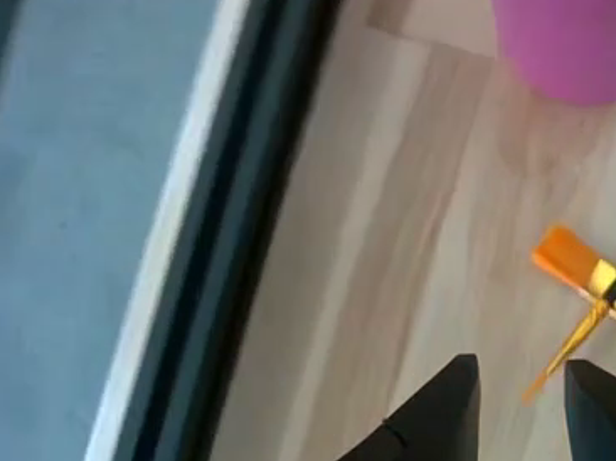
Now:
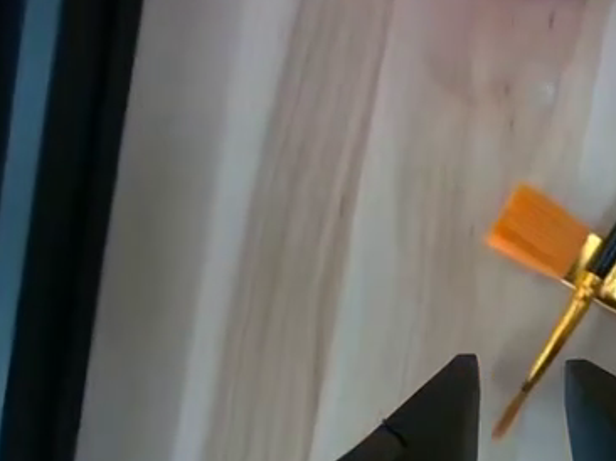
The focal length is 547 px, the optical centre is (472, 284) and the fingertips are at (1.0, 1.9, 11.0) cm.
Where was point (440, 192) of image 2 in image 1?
[499, 228]
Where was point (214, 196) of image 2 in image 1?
[346, 219]
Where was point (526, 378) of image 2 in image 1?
[548, 366]
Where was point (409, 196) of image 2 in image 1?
[478, 228]
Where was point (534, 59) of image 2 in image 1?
[569, 148]
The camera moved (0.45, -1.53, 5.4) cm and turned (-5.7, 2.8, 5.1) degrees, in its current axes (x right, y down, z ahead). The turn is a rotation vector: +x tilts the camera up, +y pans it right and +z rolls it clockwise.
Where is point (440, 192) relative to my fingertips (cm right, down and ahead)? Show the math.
In image 1: (499, 228)
Lens distortion: small
Corrected for the turn = (499, 228) rotated by (5.7, -2.8, -5.1) degrees = (465, 171)
Disparity in x = 465 - 440 = 25 px
Pixels from centre = 465 - 472 = -7 px
Depth = (focal length · move right - pixels from centre · move ahead) / disparity = (547 · 0.45 - (-7) · 5.4) / 25 = (246.15 - (-37.8)) / 25 = 283.95 / 25 = 11.4 cm
Right of the camera = (x - centre x) · depth / focal length = (440 - 472) · 11.4 / 547 = -0.7 cm
Down from the camera = (y - centre y) · depth / focal length = (192 - 284) · 11.4 / 547 = -1.9 cm
Offset = (right, down, depth) - fingertips = (-0.7, -1.9, 11.4) - (1.0, 1.9, 11.0) = (-1.7, -3.8, 0.4) cm
Would closing now pinch that exact spot? no
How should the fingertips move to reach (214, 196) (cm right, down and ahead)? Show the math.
In image 1: (346, 219)
Lens distortion: small
Corrected for the turn = (346, 219) rotated by (5.7, -2.8, -5.1) degrees = (307, 175)
Disparity in x = 307 - 214 = 93 px
Pixels from centre = 307 - 472 = -165 px
Depth = (focal length · move right - pixels from centre · move ahead) / disparity = (547 · 0.45 - (-165) · 5.4) / 93 = (246.15 - (-891)) / 93 = 1137.15 / 93 = 12.2 cm
Right of the camera = (x - centre x) · depth / focal length = (214 - 472) · 12.2 / 547 = -5.8 cm
Down from the camera = (y - centre y) · depth / focal length = (196 - 284) · 12.2 / 547 = -2.0 cm
Offset = (right, down, depth) - fingertips = (-5.8, -2.0, 12.2) - (1.0, 1.9, 11.0) = (-6.8, -3.9, 1.2) cm
Would closing now pinch that exact spot? no
